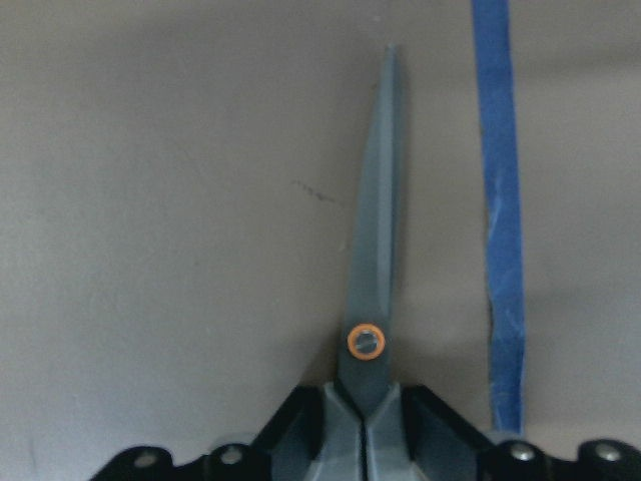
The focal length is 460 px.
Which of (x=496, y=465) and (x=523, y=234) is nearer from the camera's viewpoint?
(x=496, y=465)

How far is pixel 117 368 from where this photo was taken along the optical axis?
146mm

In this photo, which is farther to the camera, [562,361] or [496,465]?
[562,361]

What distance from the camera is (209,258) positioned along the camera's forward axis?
0.457ft

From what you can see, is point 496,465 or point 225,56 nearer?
point 496,465

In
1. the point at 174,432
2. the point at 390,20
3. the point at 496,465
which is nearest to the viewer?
the point at 496,465

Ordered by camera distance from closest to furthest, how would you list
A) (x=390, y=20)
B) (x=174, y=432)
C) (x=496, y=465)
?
(x=496, y=465), (x=390, y=20), (x=174, y=432)

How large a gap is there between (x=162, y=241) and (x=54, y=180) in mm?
36

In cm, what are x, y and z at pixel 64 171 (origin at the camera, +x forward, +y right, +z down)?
(13.6, -7.6, -2.0)

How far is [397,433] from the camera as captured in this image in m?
0.129

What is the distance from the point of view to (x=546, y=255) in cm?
13.8

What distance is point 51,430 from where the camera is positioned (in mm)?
150

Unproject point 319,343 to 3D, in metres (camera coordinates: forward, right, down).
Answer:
(0.144, -0.002, 0.032)

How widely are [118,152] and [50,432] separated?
94mm

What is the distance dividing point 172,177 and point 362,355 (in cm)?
7.6

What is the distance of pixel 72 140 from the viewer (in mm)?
134

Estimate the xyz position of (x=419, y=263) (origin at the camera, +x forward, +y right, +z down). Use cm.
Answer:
(13.9, 2.8, 0.7)

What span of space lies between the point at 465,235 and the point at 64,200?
0.119m

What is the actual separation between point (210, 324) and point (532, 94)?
0.116 m

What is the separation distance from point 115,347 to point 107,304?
0.046ft

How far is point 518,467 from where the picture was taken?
0.291 ft

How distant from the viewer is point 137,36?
0.129m

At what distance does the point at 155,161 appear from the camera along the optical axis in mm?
135
